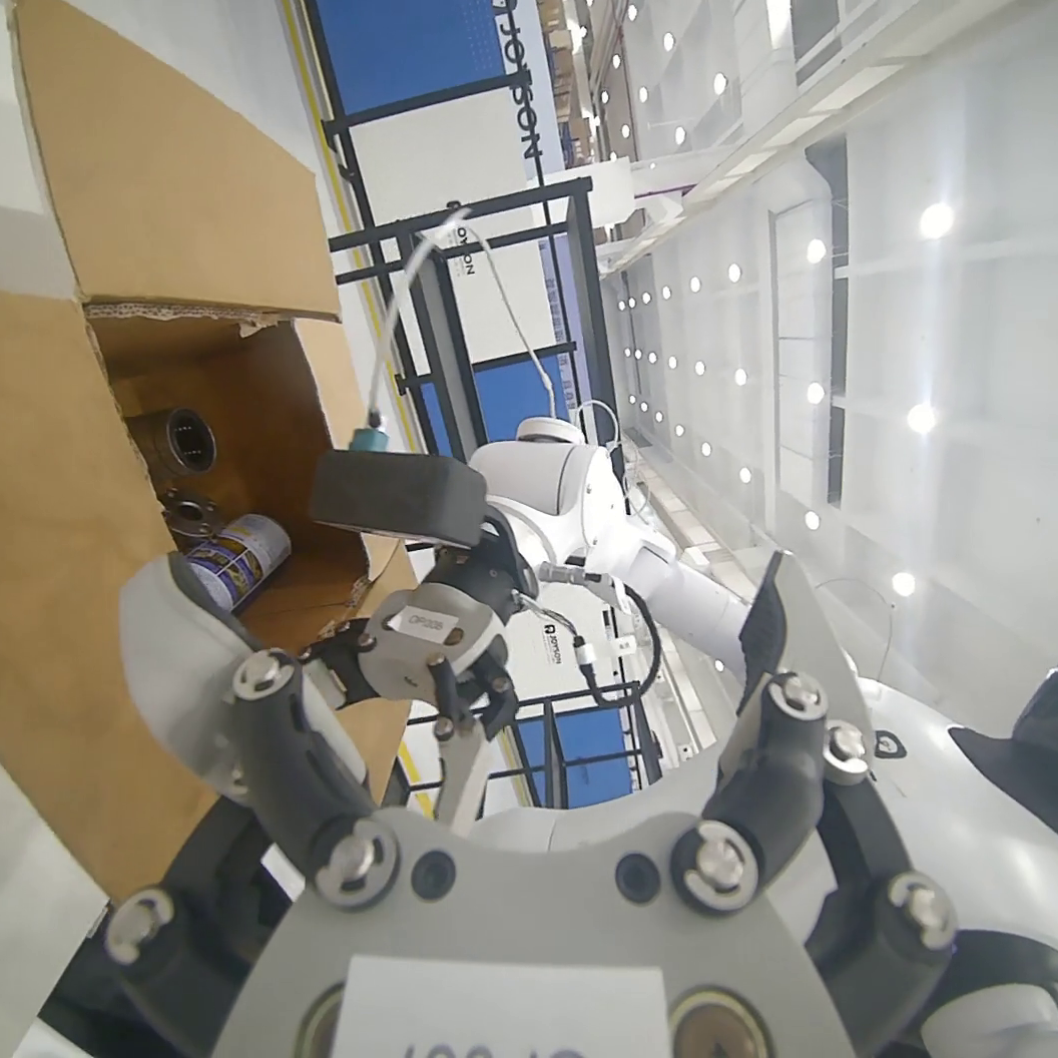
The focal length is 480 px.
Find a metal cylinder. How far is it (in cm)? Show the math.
Position in the image: (172, 439)
Edge pixels: (164, 410), (181, 476)
Apparent size = √((181 − 164)² + (476 − 410)²) = 68 px
Actual size ≈ 4.9 cm
Distance from the camera = focal length × actual size ÷ apparent size = 480 × 4.9 ÷ 68 = 34.6 cm
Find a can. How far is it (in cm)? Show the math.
Position in the image: (252, 545)
Edge pixels: (217, 533), (264, 580)
Apparent size = √((264 − 217)² + (580 − 533)²) = 66 px
Actual size ≈ 5.5 cm
Distance from the camera = focal length × actual size ÷ apparent size = 480 × 5.5 ÷ 66 = 40.0 cm
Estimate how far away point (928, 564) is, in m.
4.75
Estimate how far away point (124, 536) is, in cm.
19.7
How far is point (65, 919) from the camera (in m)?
0.26
